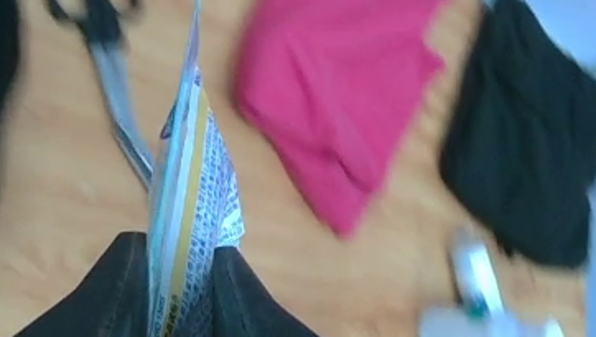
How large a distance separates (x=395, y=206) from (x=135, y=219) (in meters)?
0.262

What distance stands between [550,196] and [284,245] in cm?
33.0

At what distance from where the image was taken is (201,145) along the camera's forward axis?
0.138 m

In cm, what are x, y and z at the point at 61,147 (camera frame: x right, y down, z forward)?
(-12.3, -1.1, 35.7)

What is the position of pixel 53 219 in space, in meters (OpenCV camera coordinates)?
(-0.125, 0.026, 0.349)

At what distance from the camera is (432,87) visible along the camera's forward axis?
654 millimetres

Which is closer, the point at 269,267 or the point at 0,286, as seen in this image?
the point at 0,286

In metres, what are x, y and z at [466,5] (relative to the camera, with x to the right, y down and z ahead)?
(0.160, -0.159, 0.725)

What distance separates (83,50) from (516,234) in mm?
461

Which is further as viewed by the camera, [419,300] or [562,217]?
[562,217]

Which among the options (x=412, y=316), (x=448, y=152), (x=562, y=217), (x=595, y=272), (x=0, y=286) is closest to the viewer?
(x=0, y=286)

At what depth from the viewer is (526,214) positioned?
0.691 metres

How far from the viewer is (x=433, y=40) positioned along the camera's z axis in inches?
26.14

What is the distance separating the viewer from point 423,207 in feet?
2.045

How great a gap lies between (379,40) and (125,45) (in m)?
0.217

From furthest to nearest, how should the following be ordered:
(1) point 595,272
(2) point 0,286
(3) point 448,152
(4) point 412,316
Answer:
(1) point 595,272 → (3) point 448,152 → (4) point 412,316 → (2) point 0,286

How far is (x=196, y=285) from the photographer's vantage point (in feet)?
0.413

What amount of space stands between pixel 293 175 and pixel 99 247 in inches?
6.34

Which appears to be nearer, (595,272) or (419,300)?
(419,300)

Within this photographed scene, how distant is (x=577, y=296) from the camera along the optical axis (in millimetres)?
846

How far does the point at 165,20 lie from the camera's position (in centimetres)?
42.2

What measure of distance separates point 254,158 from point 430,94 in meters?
0.239

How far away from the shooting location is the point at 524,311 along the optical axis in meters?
0.743
